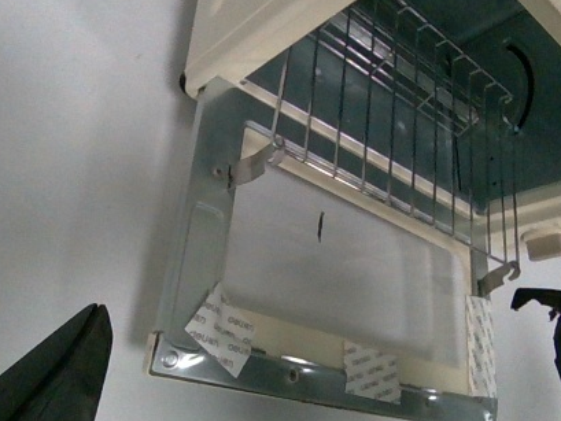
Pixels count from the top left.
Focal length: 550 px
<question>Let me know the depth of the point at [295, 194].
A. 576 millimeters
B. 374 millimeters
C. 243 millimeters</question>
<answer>B</answer>
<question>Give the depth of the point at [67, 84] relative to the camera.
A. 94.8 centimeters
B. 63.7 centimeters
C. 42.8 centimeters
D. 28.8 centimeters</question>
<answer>D</answer>
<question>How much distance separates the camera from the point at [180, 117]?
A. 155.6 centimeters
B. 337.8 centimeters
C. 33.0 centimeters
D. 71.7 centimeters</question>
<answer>C</answer>
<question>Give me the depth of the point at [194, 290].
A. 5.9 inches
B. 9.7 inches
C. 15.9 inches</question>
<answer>B</answer>
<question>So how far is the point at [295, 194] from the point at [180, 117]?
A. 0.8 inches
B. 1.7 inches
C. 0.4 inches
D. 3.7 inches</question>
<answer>D</answer>
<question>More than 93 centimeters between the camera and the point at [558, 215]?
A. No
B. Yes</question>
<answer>A</answer>
